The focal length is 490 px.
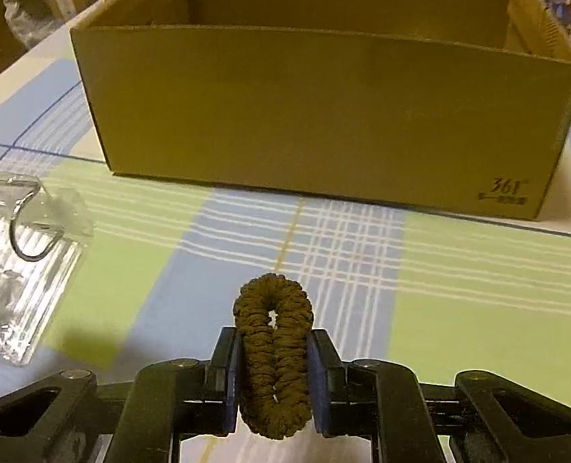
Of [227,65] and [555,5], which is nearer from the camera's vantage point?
[227,65]

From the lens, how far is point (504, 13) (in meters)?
0.416

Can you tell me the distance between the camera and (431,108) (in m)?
0.288

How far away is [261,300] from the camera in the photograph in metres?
0.148

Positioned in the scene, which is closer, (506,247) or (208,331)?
(208,331)

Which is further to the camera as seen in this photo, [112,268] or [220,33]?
[112,268]

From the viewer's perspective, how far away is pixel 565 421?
70 mm

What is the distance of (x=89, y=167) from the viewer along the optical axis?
39.3cm

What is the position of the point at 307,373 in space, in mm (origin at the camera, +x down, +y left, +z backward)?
(35, -6, -122)

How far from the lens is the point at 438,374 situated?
0.837 feet

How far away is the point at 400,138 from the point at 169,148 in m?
0.163

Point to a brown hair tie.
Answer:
(274, 348)

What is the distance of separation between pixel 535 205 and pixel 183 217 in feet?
0.819

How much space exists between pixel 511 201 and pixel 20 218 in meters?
0.301

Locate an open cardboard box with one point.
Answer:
(328, 120)

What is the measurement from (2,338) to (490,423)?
0.179m

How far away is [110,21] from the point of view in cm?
33.4

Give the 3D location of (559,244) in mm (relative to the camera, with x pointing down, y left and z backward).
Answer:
(10, -195, -319)

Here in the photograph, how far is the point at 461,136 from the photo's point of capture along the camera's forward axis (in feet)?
0.979
